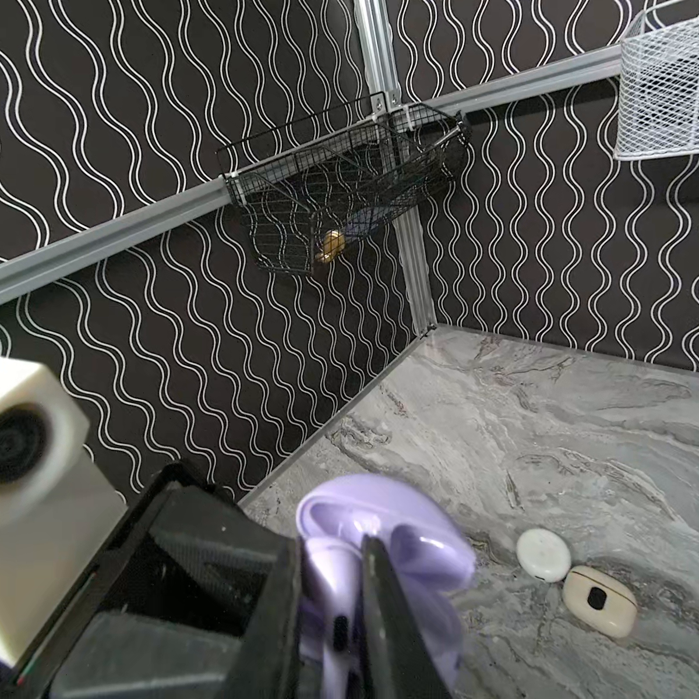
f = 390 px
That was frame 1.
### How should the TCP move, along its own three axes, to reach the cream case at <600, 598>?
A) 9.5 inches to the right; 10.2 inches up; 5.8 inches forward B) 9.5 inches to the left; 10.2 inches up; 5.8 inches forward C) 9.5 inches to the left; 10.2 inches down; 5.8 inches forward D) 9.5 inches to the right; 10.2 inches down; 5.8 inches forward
D) 9.5 inches to the right; 10.2 inches down; 5.8 inches forward

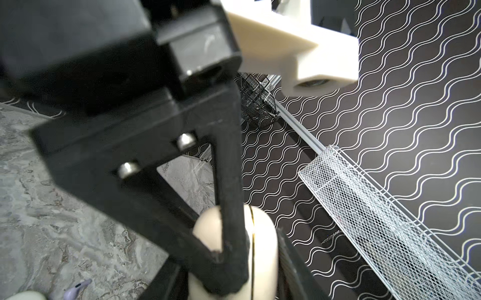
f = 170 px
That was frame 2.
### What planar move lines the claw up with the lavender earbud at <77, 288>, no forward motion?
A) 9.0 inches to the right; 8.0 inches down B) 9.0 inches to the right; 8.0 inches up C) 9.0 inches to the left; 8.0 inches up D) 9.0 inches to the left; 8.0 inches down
D) 9.0 inches to the left; 8.0 inches down

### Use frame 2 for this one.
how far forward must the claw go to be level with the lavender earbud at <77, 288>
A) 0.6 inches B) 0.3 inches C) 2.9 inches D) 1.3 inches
C) 2.9 inches

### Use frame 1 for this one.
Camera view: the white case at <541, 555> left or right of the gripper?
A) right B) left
A) right

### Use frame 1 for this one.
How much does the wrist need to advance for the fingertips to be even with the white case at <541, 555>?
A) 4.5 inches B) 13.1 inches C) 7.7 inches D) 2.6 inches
C) 7.7 inches

